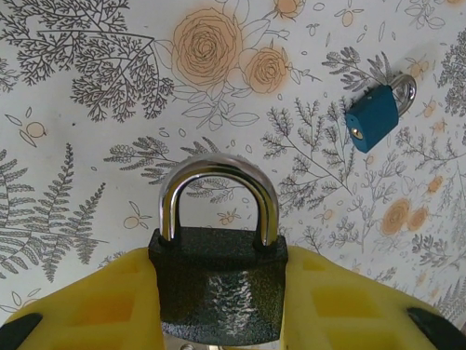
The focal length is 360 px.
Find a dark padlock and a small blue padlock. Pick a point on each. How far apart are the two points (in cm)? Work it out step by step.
Dark padlock: at (219, 281), depth ~ 8.1 cm
Small blue padlock: at (374, 115), depth ~ 25.0 cm
Offset across the image ~ 11.8 cm
Depth offset = 25.0 - 8.1 = 16.9 cm
Straight-line distance = sqrt(offset across the image**2 + depth offset**2) = sqrt(11.8**2 + 16.9**2) = 20.6 cm
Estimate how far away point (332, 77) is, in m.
0.24
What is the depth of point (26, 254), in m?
0.18
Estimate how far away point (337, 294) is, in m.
0.07
